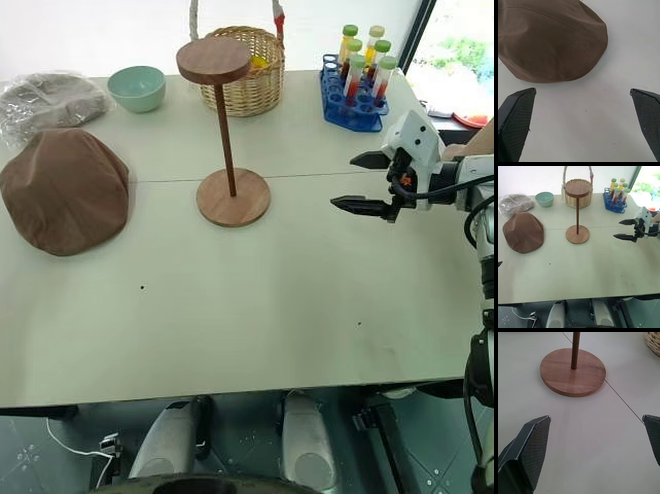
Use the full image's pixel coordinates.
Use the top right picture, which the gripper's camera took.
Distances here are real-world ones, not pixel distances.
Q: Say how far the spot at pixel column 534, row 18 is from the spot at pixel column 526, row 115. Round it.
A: 0.18 m
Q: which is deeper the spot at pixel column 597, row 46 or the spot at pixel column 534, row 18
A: The spot at pixel column 597, row 46
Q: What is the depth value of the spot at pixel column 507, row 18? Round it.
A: 0.24 m
